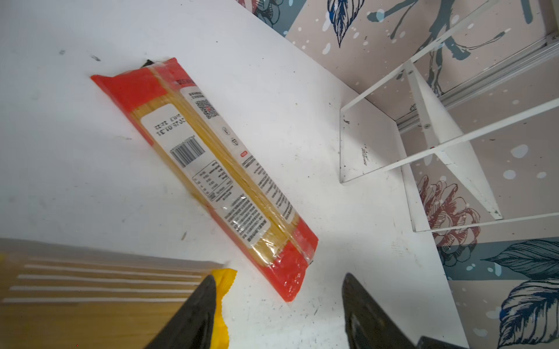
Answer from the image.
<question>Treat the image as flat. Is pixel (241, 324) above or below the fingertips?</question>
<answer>below</answer>
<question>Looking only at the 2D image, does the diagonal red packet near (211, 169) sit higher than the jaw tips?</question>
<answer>yes</answer>
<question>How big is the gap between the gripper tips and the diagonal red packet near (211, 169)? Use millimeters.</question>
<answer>about 143 mm</answer>
